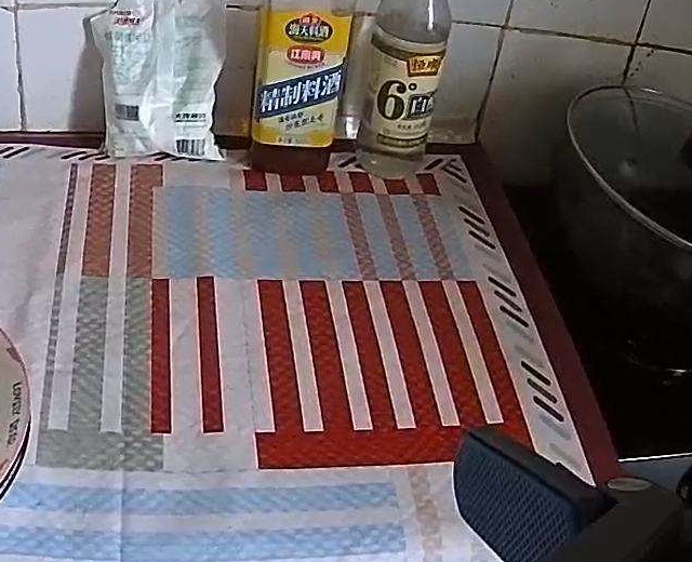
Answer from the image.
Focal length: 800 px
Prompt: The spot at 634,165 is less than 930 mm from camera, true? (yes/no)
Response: Yes.

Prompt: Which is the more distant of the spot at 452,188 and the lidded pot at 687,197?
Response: The spot at 452,188.

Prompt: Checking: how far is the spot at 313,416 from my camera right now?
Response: 545 mm.

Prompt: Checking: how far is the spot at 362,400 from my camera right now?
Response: 563 mm.

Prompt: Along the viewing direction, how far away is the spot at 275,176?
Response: 717 mm.

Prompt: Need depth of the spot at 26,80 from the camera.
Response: 680 mm.

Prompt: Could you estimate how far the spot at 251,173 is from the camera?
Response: 715 mm.

